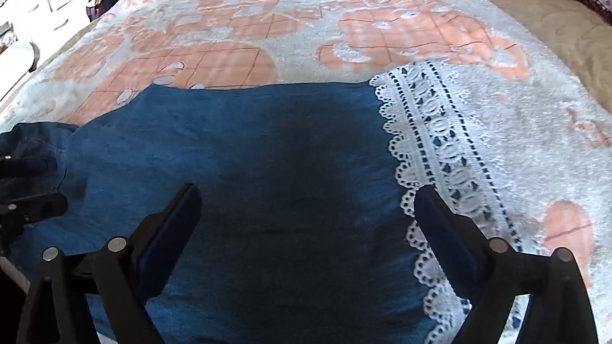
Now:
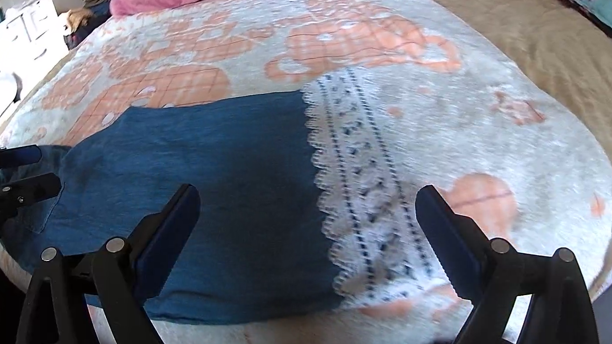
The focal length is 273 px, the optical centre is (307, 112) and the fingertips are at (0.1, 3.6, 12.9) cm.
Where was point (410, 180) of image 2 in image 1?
[517, 210]
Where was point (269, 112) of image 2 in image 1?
[331, 106]
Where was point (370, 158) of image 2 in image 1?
[468, 179]
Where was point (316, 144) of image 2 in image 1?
[398, 155]
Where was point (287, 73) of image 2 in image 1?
[344, 60]
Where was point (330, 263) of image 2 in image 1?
[424, 316]
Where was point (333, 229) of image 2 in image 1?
[427, 271]
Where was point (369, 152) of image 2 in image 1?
[466, 170]
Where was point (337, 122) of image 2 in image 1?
[422, 128]
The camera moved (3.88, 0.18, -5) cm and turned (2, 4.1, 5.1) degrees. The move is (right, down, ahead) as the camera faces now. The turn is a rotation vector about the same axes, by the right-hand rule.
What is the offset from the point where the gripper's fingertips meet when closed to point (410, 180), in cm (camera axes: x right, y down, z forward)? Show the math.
Same point in image 1: (517, 210)
Lens distortion: too large to triangulate
Depth by eye ≈ 16.0 cm
Right of the camera ≈ 6.4 cm
Down from the camera ≈ 4.3 cm
From the fingertips = (right, down, depth) - fingertips = (6.4, 4.3, 16.0) - (0.1, 3.6, 12.9) = (6.3, 0.7, 3.1) cm
If I closed now, would that point be between the fingertips? no
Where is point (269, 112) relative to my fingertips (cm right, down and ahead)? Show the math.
Same point in image 1: (331, 106)
Lens distortion: small
Corrected for the turn = (331, 106) rotated by (-2, -4.1, -5.1) degrees = (311, 114)
Shift in x = 311 - 269 = 42 px
Pixels from centre = 311 - 307 = 4 px
Depth = (focal length · move right - pixels from centre · move ahead) / shift = (273 · 3.88 - 4 · (-5)) / 42 = (1059.24 - (-20)) / 42 = 1079.24 / 42 = 25.7 cm
Right of the camera = (x - centre x) · depth / focal length = (269 - 307) · 25.7 / 273 = -3.6 cm
Down from the camera = (y - centre y) · depth / focal length = (112 - 112) · 25.7 / 273 = 0.0 cm
From the fingertips = (right, down, depth) - fingertips = (-3.6, 0.0, 25.7) - (0.1, 3.6, 12.9) = (-3.7, -3.6, 12.8) cm
If I closed now, would that point be between the fingertips? no
